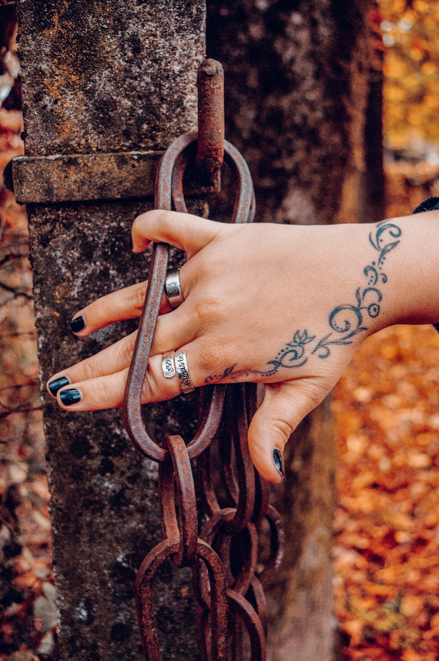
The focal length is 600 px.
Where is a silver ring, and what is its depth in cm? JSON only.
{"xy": [174, 288], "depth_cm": 29.9}
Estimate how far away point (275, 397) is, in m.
0.289
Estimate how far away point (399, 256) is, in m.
0.290
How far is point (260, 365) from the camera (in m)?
0.288
